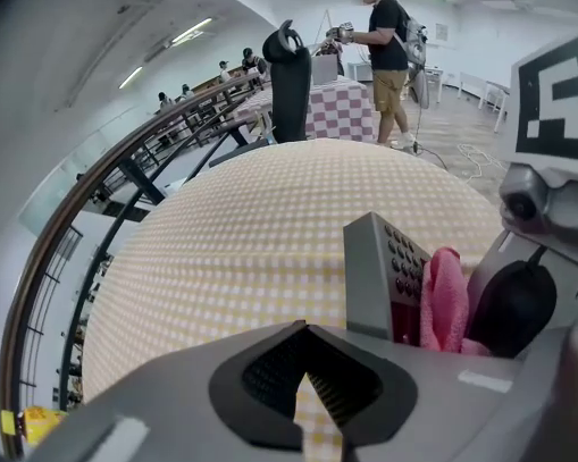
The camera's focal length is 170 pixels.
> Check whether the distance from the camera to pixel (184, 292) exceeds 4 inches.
yes
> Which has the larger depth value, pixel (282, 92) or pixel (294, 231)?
pixel (282, 92)
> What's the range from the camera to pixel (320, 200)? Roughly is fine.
12 inches
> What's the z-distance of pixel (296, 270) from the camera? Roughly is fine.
9 inches
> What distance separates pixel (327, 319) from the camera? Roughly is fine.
7 inches
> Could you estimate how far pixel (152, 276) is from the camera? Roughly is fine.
12 inches
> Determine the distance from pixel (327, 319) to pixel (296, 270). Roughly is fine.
3 inches
